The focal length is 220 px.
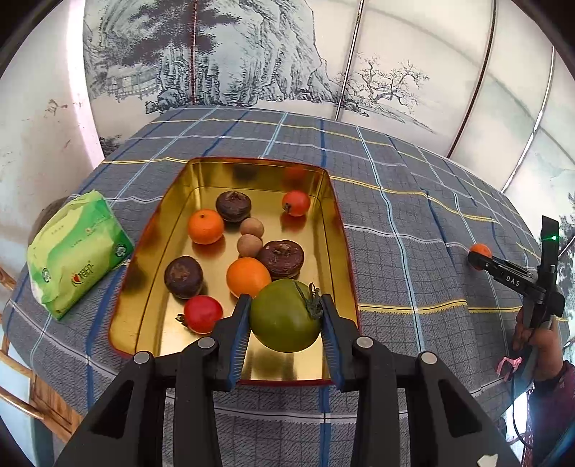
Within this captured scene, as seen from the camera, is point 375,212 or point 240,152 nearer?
point 375,212

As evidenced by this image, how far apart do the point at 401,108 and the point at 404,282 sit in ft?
2.26

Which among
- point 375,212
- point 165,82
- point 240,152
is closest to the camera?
point 375,212

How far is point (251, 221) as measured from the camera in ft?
0.74

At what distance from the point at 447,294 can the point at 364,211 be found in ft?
0.53

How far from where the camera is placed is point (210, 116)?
0.49 metres

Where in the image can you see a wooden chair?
[50, 400]

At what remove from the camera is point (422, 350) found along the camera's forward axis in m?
0.17

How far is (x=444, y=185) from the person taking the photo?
0.42m

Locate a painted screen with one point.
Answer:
(251, 54)

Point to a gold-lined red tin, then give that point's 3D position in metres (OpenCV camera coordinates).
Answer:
(336, 215), at (0.050, -0.029, 0.216)

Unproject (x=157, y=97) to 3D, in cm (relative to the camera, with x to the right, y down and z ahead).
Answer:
(-45.3, -51.6, 55.4)

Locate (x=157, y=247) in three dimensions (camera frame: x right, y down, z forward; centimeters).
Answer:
(-12.7, 0.3, 19.2)

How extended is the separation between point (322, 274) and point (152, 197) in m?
0.25

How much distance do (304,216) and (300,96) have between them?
56.4cm

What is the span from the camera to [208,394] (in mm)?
55

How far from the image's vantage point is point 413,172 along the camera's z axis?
426mm

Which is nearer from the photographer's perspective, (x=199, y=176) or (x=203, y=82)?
(x=199, y=176)

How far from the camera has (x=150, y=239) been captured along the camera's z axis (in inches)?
6.98

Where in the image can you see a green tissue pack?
(77, 247)

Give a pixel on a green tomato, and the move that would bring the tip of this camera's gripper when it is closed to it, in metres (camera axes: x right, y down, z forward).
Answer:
[283, 317], offset (-0.001, -0.002, -0.035)

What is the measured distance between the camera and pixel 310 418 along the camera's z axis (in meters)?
0.13
